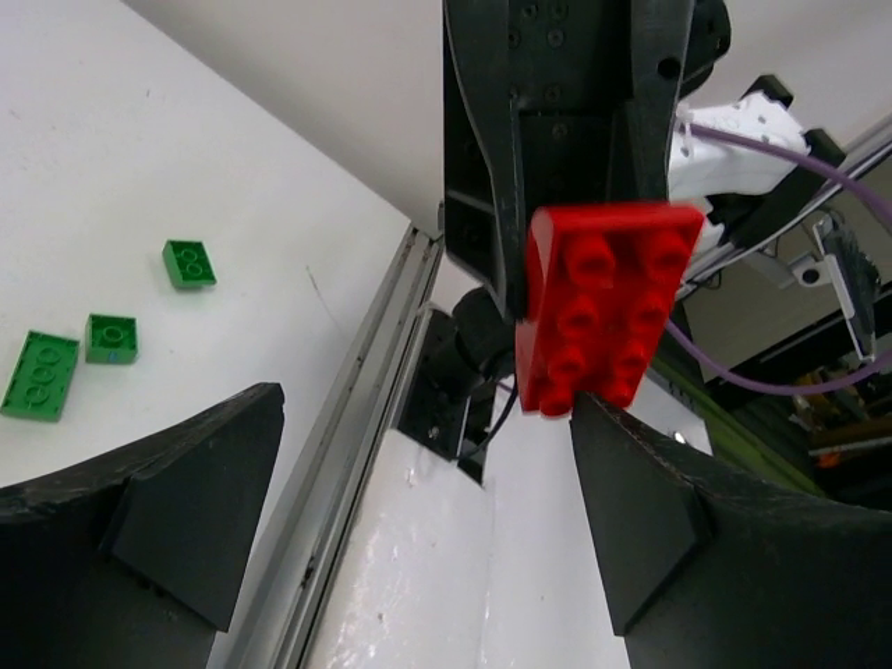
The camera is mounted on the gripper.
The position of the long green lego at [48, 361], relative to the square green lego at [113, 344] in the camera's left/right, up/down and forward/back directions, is 0.029 m left, 0.011 m down and 0.029 m back.
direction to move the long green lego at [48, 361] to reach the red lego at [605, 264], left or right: right
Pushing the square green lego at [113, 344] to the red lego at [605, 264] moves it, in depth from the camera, closer
